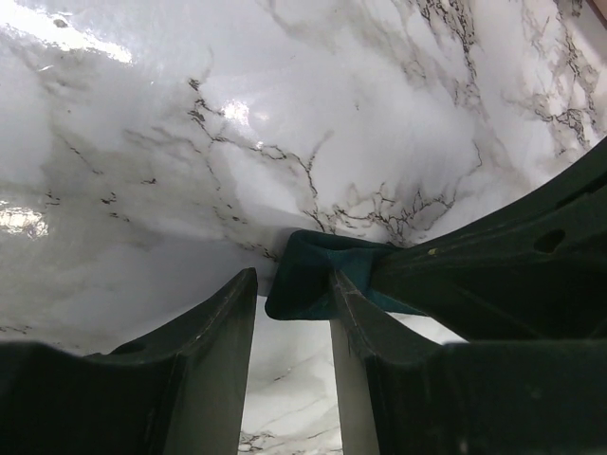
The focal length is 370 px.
Taking depth into account, what's the distance between the spot at pixel [432, 79] and the spot at pixel [391, 352], in mm? Number only. Answer: 143
Judging by depth only, is the spot at pixel [220, 165] nearer to the viewer than the spot at pixel [117, 38]? Reply YES or NO. Answer: NO
i need the depth for the spot at pixel [391, 352]
I need it in mm. Number only. Answer: 70
The spot at pixel [432, 79] further away than the spot at pixel [247, 364]? Reply YES or NO. Answer: YES
Distance of the spot at pixel [247, 364] relative to the spot at pixel [117, 38], in mm? Number only. Answer: 108
